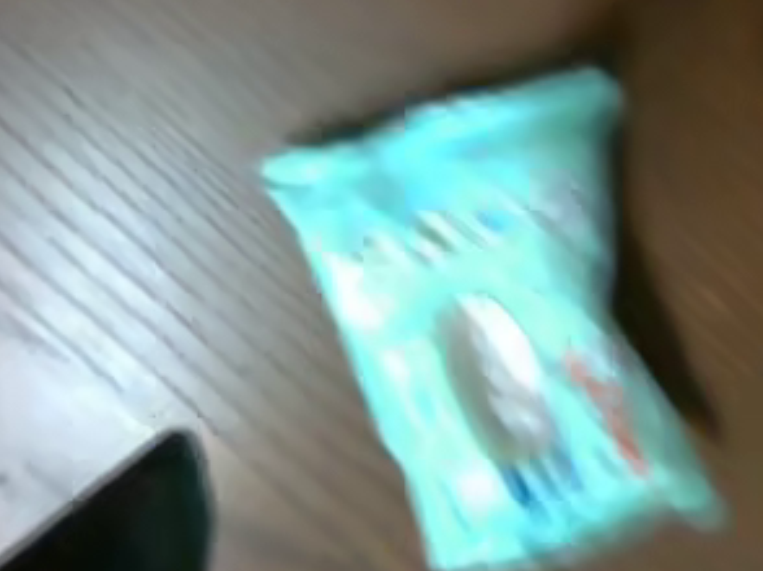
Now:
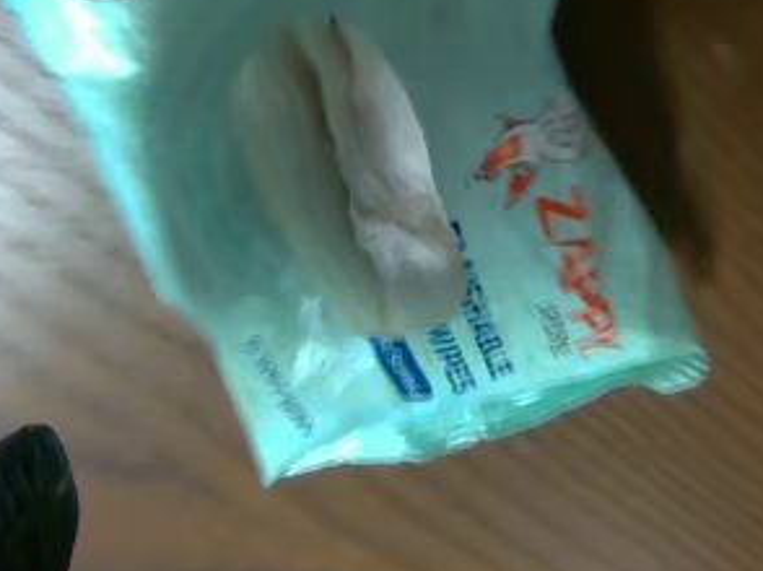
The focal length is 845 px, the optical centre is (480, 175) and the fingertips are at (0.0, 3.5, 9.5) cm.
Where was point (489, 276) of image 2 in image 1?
[567, 430]
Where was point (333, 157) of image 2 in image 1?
[479, 363]
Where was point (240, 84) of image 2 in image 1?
[431, 327]
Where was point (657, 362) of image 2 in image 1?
[673, 485]
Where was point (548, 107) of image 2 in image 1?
[592, 335]
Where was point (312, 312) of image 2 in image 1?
[468, 455]
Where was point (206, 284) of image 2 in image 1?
[410, 434]
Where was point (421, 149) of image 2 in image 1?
[527, 358]
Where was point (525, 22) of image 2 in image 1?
[577, 294]
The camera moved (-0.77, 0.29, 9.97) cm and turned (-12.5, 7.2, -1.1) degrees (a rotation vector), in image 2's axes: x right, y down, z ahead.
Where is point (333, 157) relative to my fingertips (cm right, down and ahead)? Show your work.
Same point in image 1: (479, 363)
Lens distortion: small
Without the rotation = (479, 363) rotated by (12.5, -7.2, 1.1) degrees = (371, 175)
Shift in x = 371 - 333 = 38 px
Pixels from centre = 371 - 480 = -109 px
Depth = (focal length × move right - pixels from centre × move ahead) / shift = (845 × (-0.77) - (-109) × 9.97) / 38 = (-650.65 - (-1086.73)) / 38 = 436.08 / 38 = 11.5 cm
Right of the camera = (x - centre x) × depth / focal length = (333 - 480) × 11.5 / 845 = -2.0 cm
Down from the camera = (y - centre y) × depth / focal length = (157 - 175) × 11.5 / 845 = -0.2 cm
From the fingertips = (right, down, depth) - fingertips = (-2.0, -0.2, 11.5) - (0.0, 3.5, 9.5) = (-2.0, -3.7, 2.0) cm
Would closing now pinch that exact spot? no
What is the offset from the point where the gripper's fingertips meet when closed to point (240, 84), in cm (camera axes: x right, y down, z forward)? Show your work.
Same point in image 1: (431, 327)
Lens distortion: small
Without the rotation = (431, 327) rotated by (12.5, -7.2, 1.1) degrees = (323, 140)
Shift in x = 323 - 240 = 83 px
Pixels from centre = 323 - 480 = -157 px
Depth = (focal length × move right - pixels from centre × move ahead) / shift = (845 × (-0.77) - (-157) × 9.97) / 83 = (-650.65 - (-1565.29)) / 83 = 914.64 / 83 = 11.0 cm
Right of the camera = (x - centre x) × depth / focal length = (240 - 480) × 11.0 / 845 = -3.1 cm
Down from the camera = (y - centre y) × depth / focal length = (84 - 175) × 11.0 / 845 = -1.2 cm
From the fingertips = (right, down, depth) - fingertips = (-3.1, -1.2, 11.0) - (0.0, 3.5, 9.5) = (-3.1, -4.7, 1.5) cm
Would closing now pinch that exact spot? no
